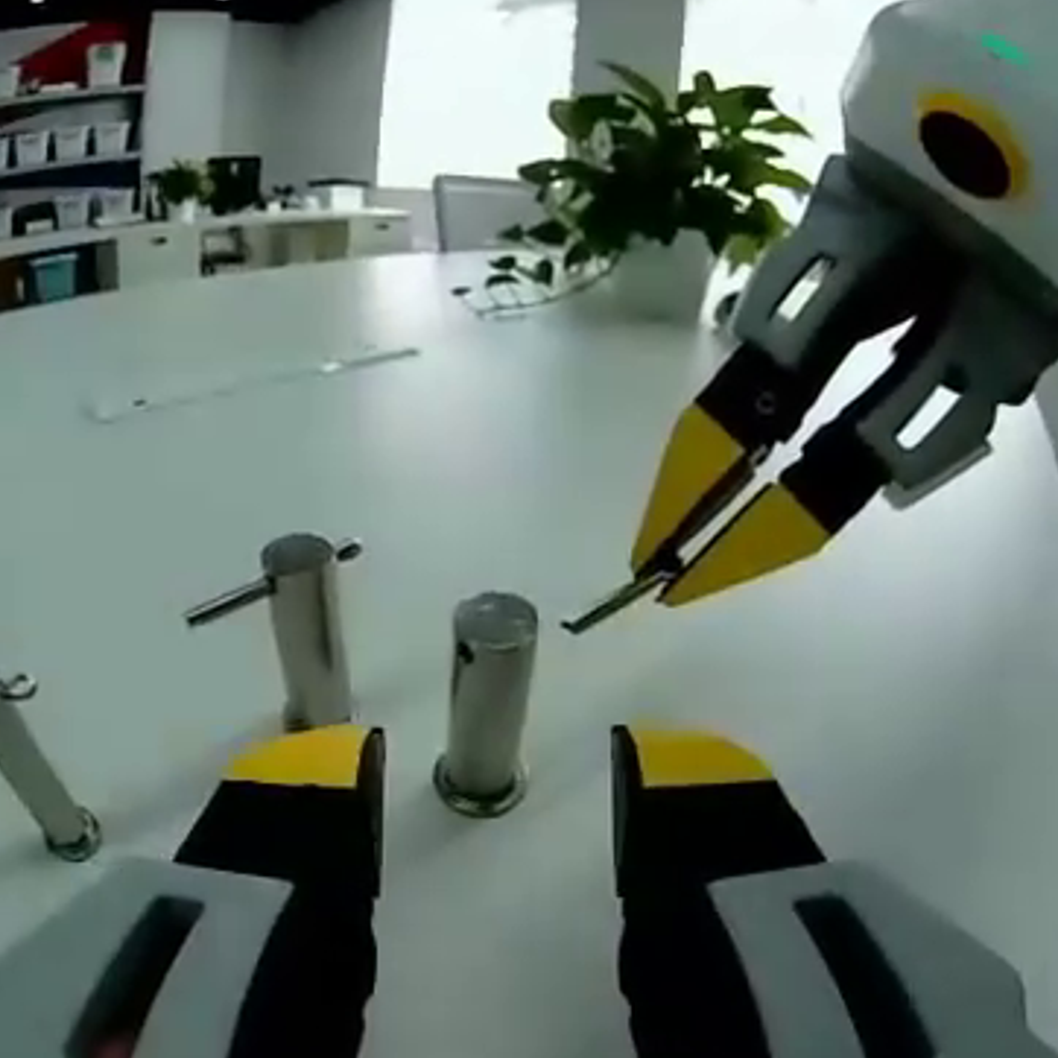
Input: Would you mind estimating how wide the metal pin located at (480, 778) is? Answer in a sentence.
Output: I'd estimate 17 mm.
